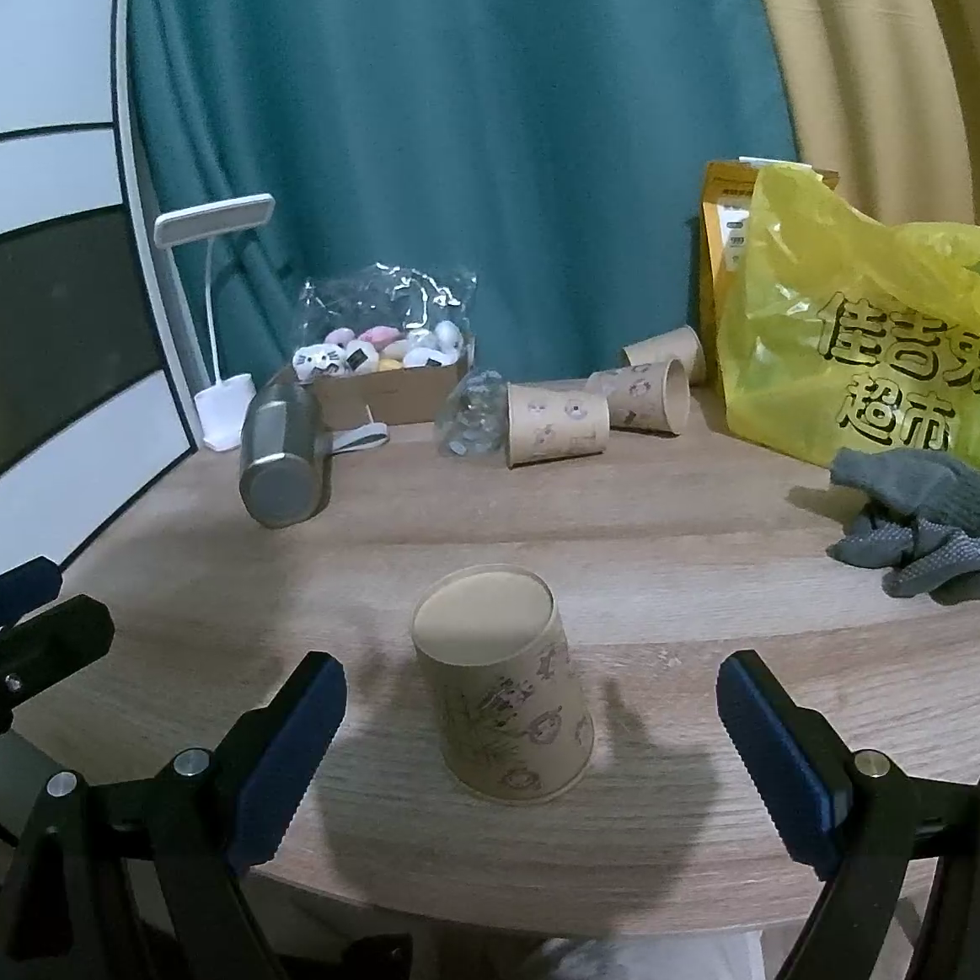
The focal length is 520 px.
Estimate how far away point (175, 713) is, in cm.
23.8
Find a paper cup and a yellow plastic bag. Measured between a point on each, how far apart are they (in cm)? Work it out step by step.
Paper cup: at (517, 730), depth ≈ 17.1 cm
Yellow plastic bag: at (864, 334), depth ≈ 34.2 cm
Difference in the image plane ≈ 35.3 cm
Depth difference = 34.2 − 17.1 = 17.1 cm
Total distance = √(difference in the image plane² + depth difference²) = √(35.3² + 17.1²) = 39.2 cm
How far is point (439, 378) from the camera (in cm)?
53.4
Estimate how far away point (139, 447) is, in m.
0.516
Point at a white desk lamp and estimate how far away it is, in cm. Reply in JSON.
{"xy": [222, 406], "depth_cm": 59.5}
